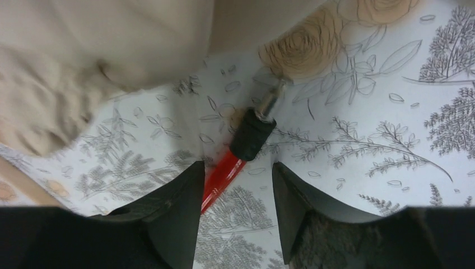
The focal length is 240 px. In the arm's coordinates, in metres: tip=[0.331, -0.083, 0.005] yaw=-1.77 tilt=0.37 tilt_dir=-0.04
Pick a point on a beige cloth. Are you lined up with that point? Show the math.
Beige cloth: at (139, 41)
Where the gripper would land: (238, 167)
Offset right in the picture ≈ -0.020 m
Offset up in the picture ≈ 0.080 m
Picture right, in the arm's axes = (cos(yaw), sin(yaw)) = (cos(-1.77), sin(-1.77)) = (-0.198, -0.980)
Picture up, in the arm's axes = (-sin(yaw), cos(yaw)) = (0.980, -0.198)
Move = offset right · picture right + offset up · picture up = -0.020 · (-0.198, -0.980) + 0.080 · (0.980, -0.198) = (0.082, 0.004) m
Target = tip + move = (0.331, -0.083) + (0.082, 0.004) = (0.413, -0.079) m
Length of the move = √(0.082² + 0.004²) = 0.082 m
Lined up (within 0.02 m)? 0.082 ≥ 0.02, so no
